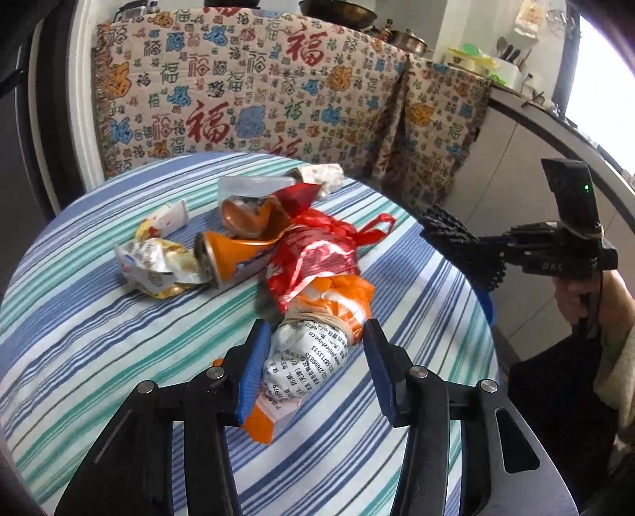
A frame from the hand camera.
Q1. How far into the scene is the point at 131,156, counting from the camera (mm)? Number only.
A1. 455

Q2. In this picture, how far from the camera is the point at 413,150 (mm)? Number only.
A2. 759

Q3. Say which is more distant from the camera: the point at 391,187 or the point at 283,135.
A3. point at 391,187

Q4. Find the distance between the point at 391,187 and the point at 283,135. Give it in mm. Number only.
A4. 514

